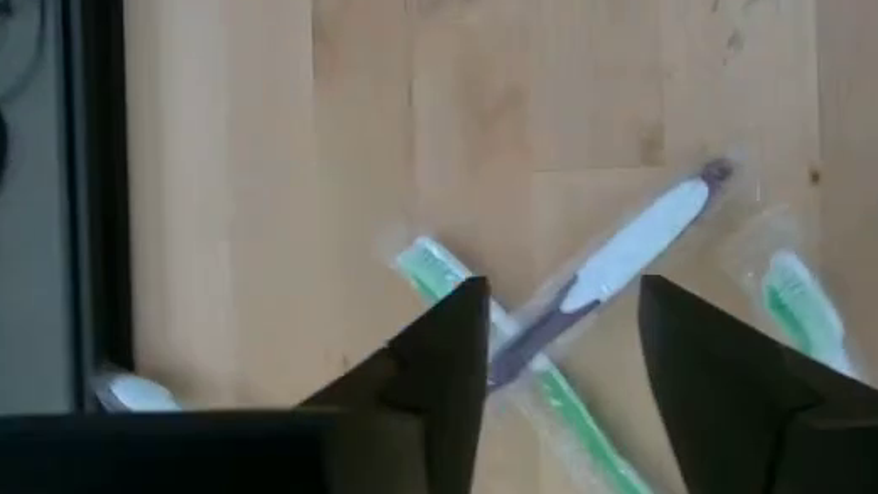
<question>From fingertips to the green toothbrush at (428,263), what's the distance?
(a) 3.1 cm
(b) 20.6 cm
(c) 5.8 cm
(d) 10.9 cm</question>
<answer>(d) 10.9 cm</answer>
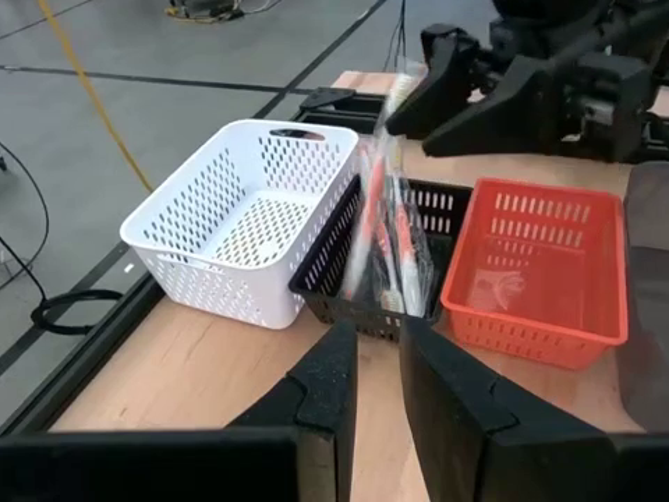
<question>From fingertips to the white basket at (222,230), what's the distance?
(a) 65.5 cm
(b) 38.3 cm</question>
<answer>(b) 38.3 cm</answer>
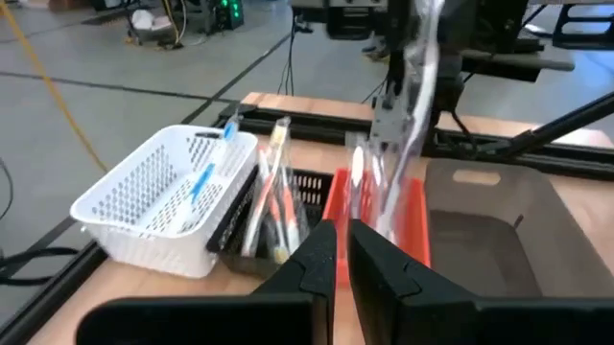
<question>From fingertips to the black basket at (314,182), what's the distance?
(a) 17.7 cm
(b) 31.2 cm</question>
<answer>(b) 31.2 cm</answer>
